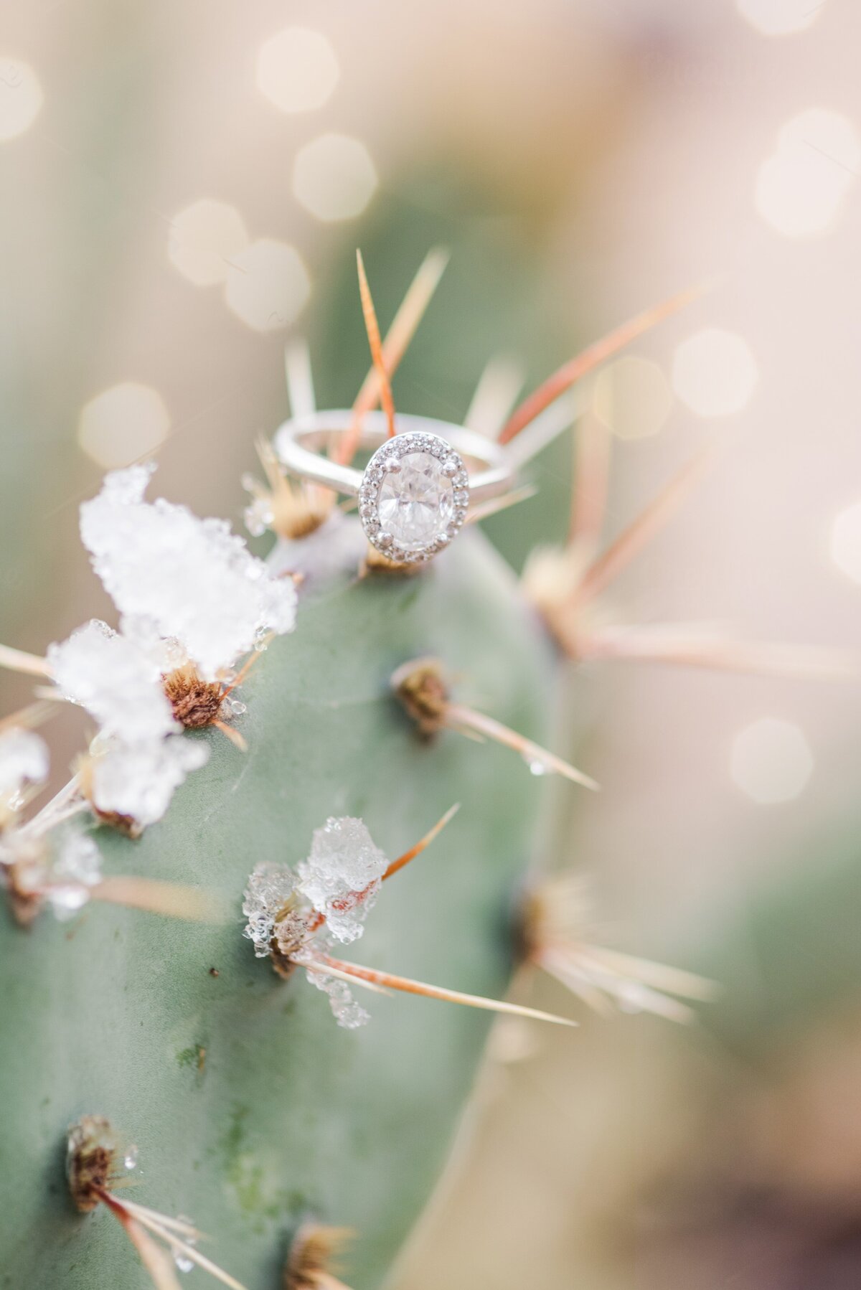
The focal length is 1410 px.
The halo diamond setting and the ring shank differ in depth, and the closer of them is the halo diamond setting.
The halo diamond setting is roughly 0.3 inches across.
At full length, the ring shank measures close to 0.9 inches.
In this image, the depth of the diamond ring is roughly 4.5 inches.
